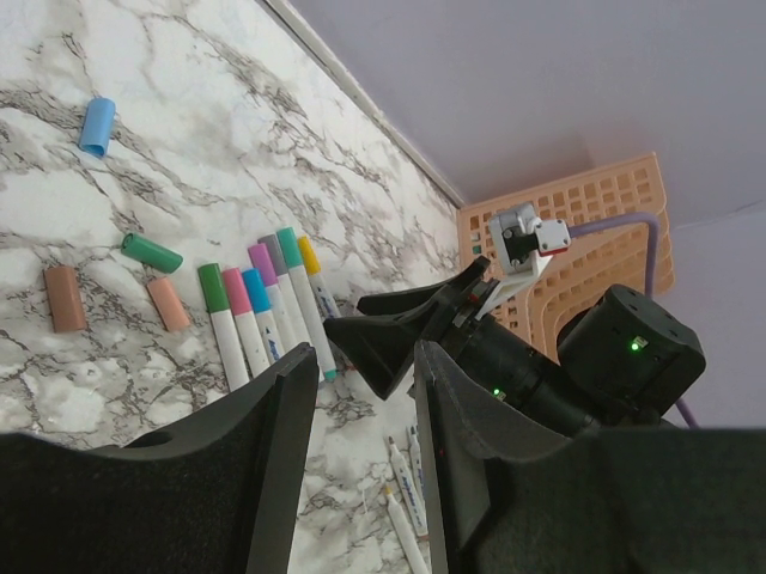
Prompt: Looking at this photo, what's the depth of the tan cap at (67,311) (m)? Number only.
Response: 0.214

Prompt: Roughly how far is the green cap at (211,280) from the blue cylinder at (99,116) in the actual scene (m)? Number only.
Response: 0.105

Prompt: Estimate the actual length of the tan cap at (67,311). (Unit: m) Number only.
Response: 0.030

Prompt: How far off is the green cap at (211,280) from whoever took this picture (m)? Number only.
Response: 0.289

Prompt: Work out how far the blue cylinder at (99,116) is from the camera's viewpoint. (Unit: m) Number only.
Response: 0.245

